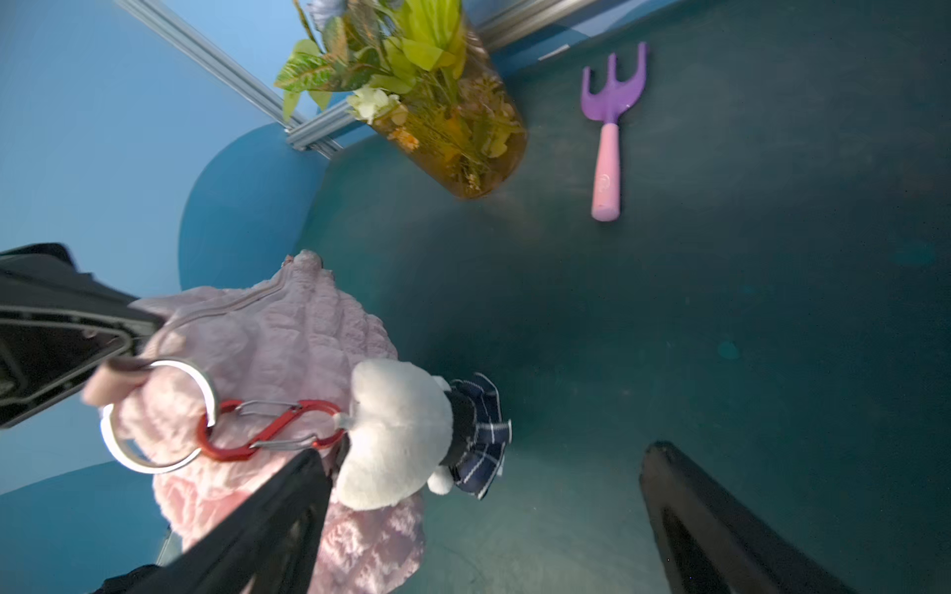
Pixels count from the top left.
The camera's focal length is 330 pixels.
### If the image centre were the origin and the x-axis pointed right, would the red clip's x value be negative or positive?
negative

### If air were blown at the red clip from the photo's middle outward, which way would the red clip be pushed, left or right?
left

